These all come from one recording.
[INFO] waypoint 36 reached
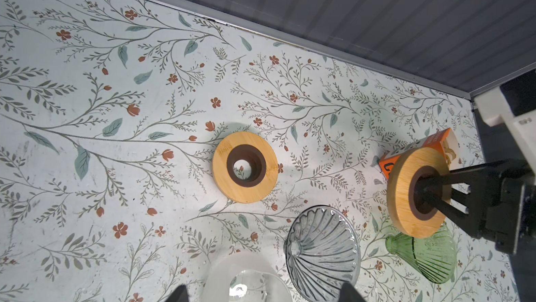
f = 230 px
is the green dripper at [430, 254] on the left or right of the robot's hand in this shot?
Right

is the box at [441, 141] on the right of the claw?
Yes

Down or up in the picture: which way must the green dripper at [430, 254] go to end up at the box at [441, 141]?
Up

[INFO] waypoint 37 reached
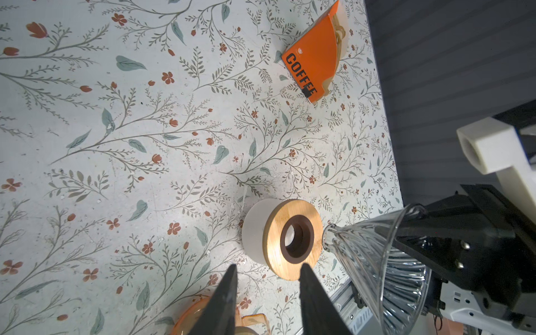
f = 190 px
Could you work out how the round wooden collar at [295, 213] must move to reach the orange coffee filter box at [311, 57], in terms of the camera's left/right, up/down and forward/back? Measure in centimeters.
4.4 centimetres right, 24.8 centimetres up and 9.2 centimetres forward

